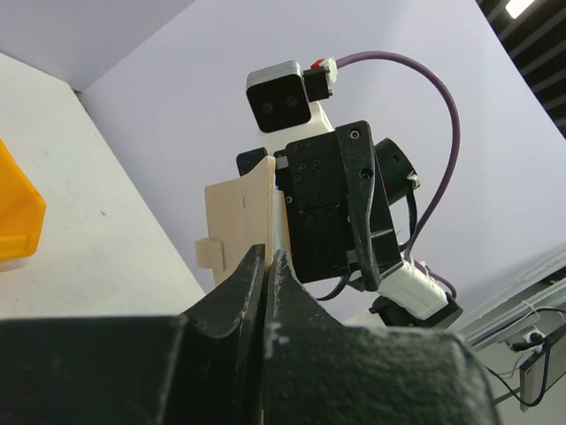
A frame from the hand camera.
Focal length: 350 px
Tell me how far into the scene pixel (x=248, y=389) sits, measured from the camera.
=> It's about 66 millimeters away.
300 millimeters — is pixel (x=475, y=81) closer than that to the camera? (yes/no)
=> no
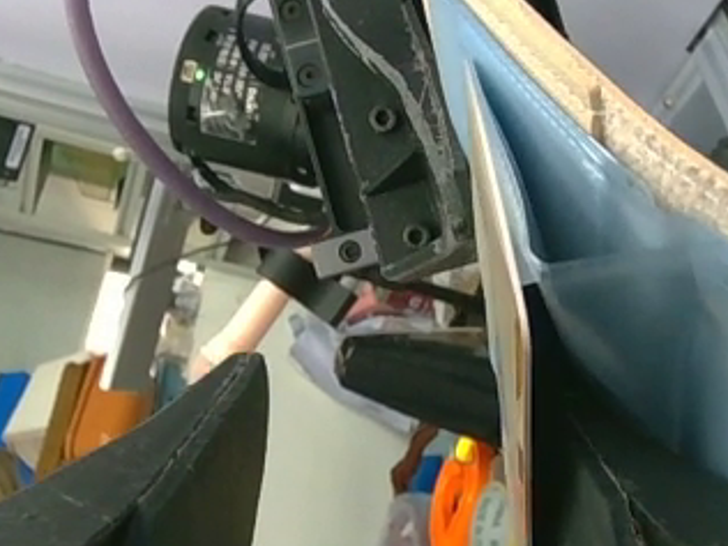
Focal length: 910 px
Tell me how far into the scene pixel (x=291, y=484) sits, measured from the camera.
=> It's about 2700 millimeters away.
60 millimeters — is pixel (x=660, y=153) closer than that to the camera? (yes/no)
=> no
